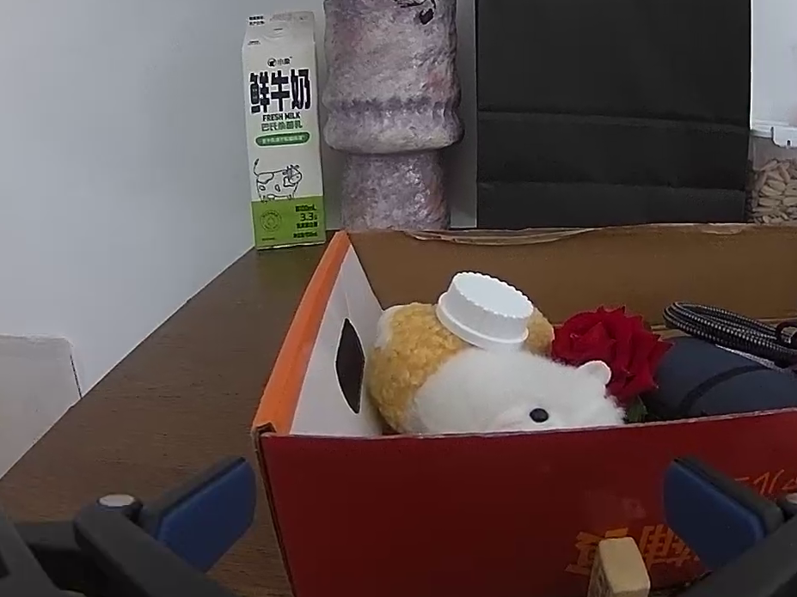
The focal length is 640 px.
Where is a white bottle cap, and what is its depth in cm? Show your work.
Pixel: (487, 312)
Edge pixels: (440, 297), (527, 326)
Size in the image = √((527 − 440)² + (326 − 297)²) = 92 px
Real size ≈ 3.8 cm
Distance = focal length × real size / size in the image = 640 × 3.8 / 92 = 26.4 cm
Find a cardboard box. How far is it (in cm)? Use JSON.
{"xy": [282, 156], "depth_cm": 59.0}
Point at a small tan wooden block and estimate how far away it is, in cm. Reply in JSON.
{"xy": [621, 583], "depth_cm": 16.2}
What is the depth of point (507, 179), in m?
0.570
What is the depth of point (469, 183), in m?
0.653
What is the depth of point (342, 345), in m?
0.276
